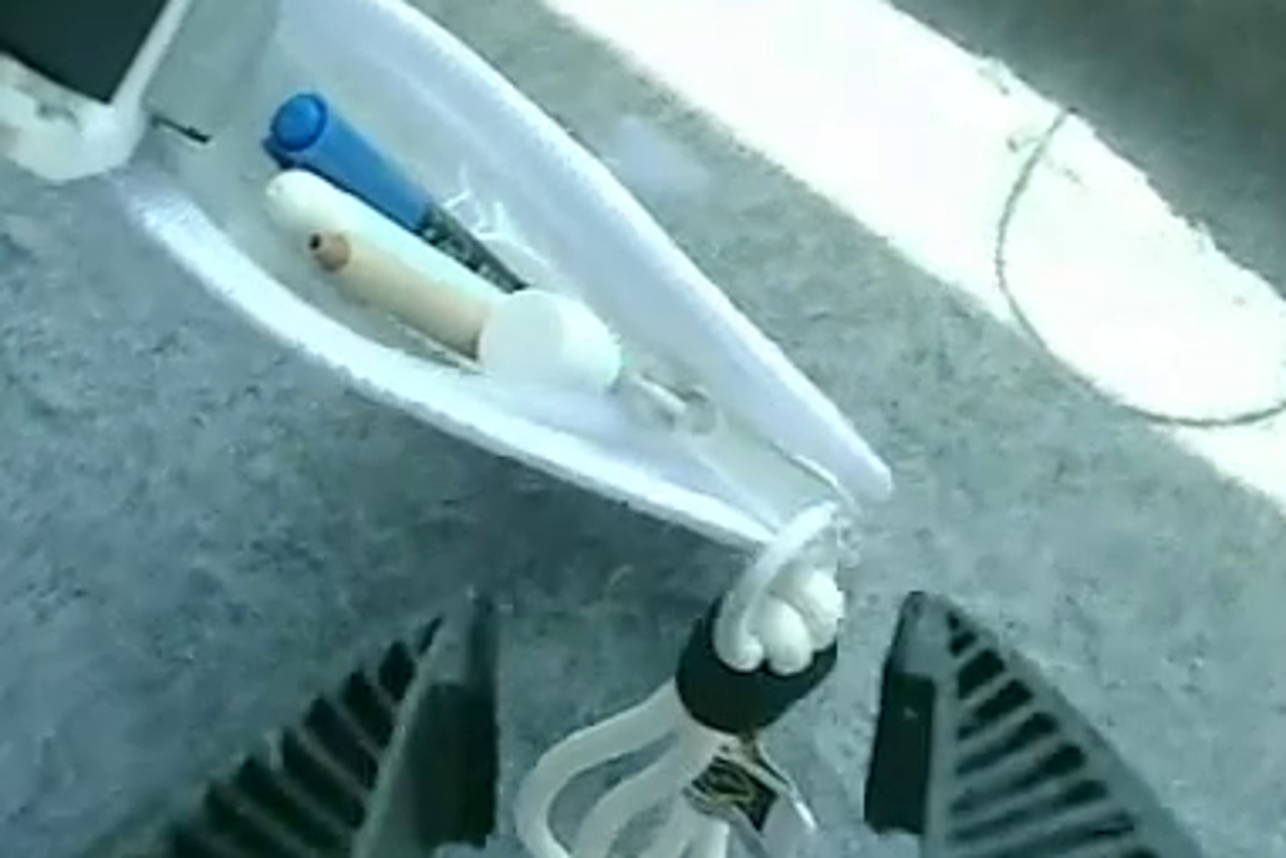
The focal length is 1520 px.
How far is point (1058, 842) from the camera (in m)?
0.096
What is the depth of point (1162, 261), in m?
0.418
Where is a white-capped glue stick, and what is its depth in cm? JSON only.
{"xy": [369, 271], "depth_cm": 19.9}
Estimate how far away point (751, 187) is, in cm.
42.0
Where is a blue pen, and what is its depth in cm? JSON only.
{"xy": [315, 143], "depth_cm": 20.0}
